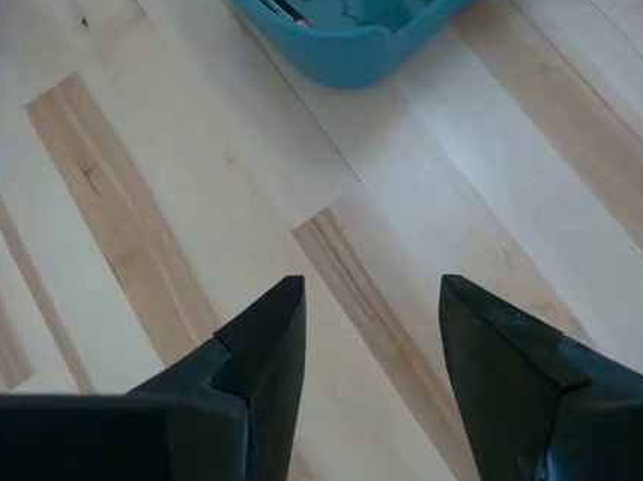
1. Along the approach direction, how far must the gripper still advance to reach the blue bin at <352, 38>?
0.107 metres
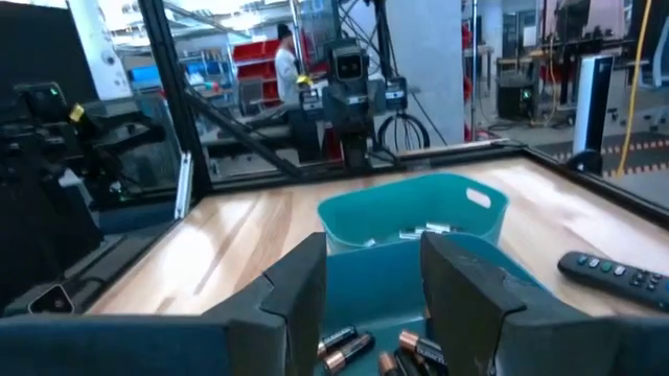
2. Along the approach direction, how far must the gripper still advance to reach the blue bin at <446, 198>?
0.335 metres
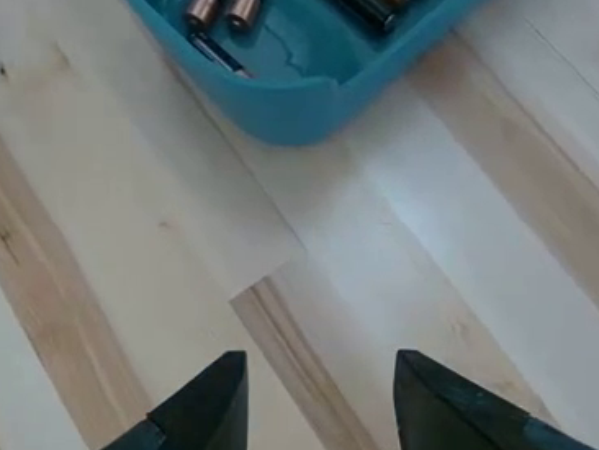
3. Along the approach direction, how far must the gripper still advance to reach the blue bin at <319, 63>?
0.186 metres
